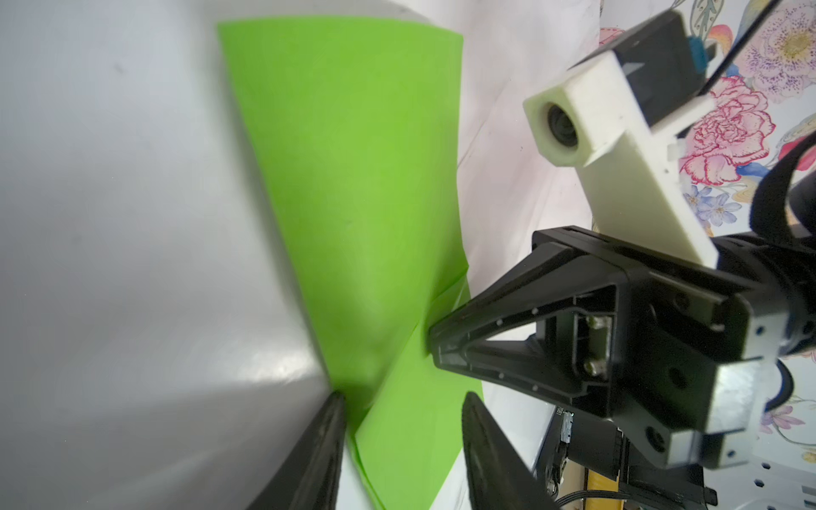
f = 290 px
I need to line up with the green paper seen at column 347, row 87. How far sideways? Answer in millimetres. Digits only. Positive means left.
14
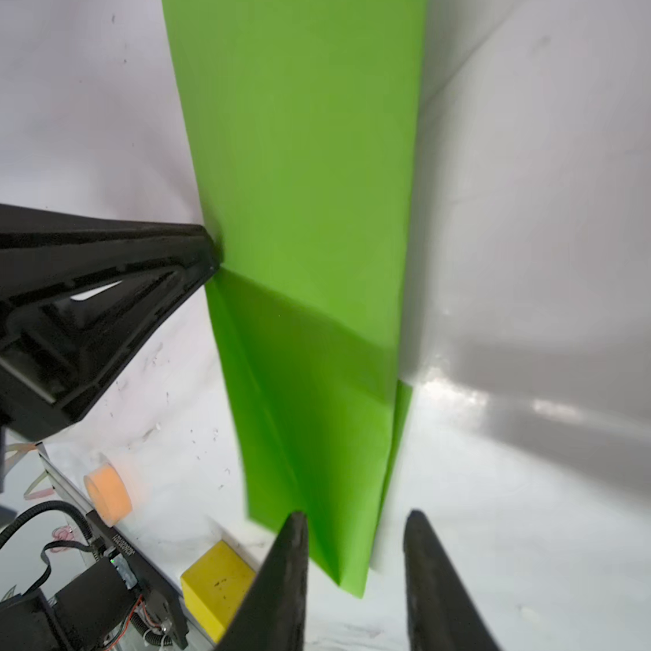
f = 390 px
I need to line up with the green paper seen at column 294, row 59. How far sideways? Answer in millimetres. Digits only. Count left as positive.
13
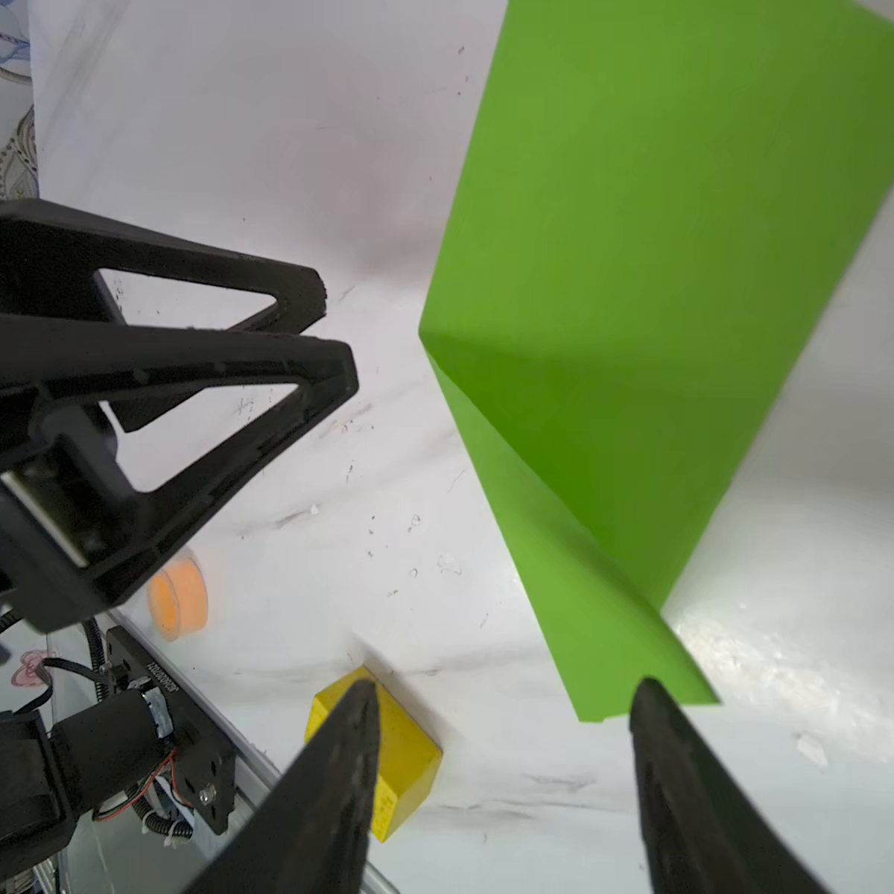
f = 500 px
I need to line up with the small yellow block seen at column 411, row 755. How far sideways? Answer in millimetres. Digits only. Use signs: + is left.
38
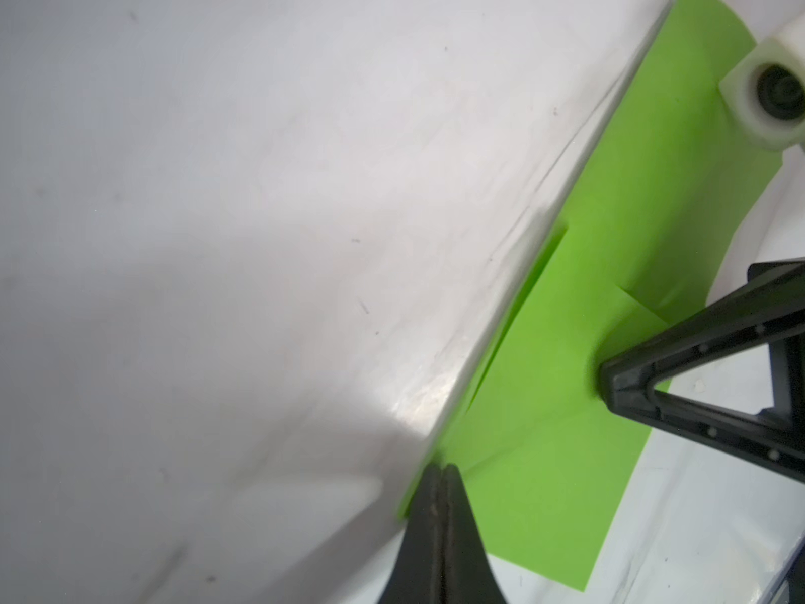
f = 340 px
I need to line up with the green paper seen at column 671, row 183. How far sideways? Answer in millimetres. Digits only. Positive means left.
-92
